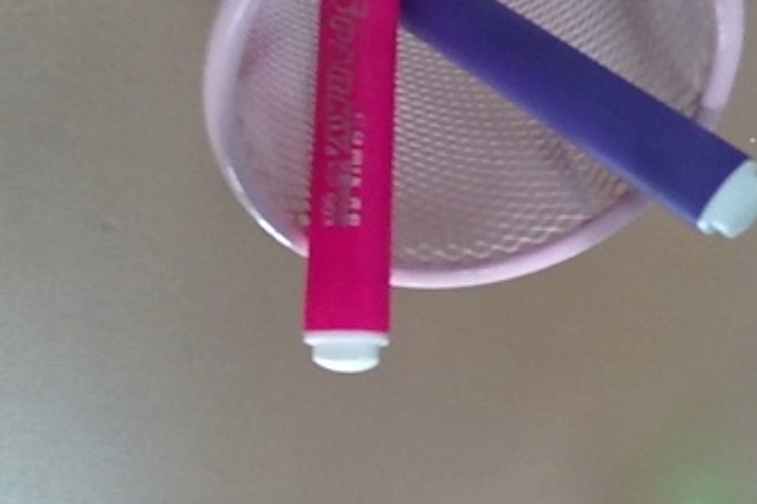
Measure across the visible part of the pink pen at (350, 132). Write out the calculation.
True size ~ 1.1 cm
Endpoints: (314, 131), (391, 134)
Apparent size = sqrt((391 - 314)**2 + (134 - 131)**2) = 77 px
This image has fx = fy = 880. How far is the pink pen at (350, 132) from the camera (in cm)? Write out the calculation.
Depth = focal length * true size / apparent size = 880 * 1.1 / 77 = 12.6 cm
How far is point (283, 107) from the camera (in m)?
0.15
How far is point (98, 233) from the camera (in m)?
0.28
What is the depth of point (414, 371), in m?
0.37
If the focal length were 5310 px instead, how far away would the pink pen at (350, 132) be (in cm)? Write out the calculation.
Depth = focal length * true size / apparent size = 5310 * 1.1 / 77 = 75.9 cm
